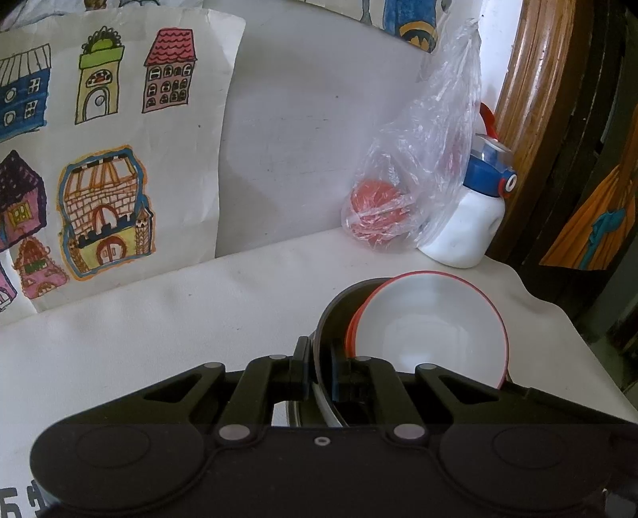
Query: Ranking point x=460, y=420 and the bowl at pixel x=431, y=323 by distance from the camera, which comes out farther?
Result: bowl at pixel x=431, y=323
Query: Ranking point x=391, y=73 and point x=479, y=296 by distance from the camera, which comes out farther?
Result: point x=391, y=73
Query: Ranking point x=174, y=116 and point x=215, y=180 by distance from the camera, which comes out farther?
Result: point x=215, y=180
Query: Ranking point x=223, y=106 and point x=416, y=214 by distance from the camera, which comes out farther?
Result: point x=416, y=214
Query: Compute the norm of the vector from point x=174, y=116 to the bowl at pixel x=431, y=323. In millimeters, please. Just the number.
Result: 226
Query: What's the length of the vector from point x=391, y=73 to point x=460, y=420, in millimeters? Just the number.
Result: 329
